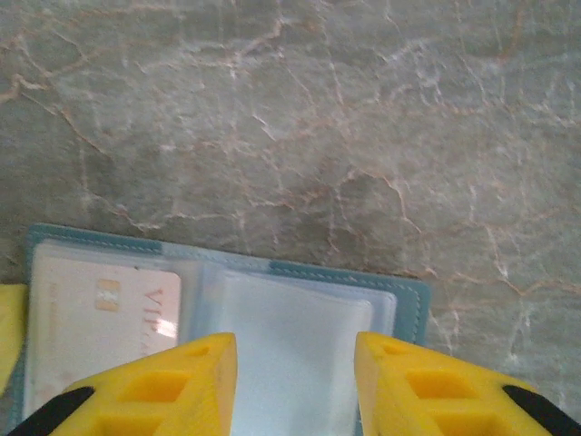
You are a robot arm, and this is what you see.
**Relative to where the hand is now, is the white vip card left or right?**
Left

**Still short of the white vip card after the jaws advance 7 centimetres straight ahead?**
No

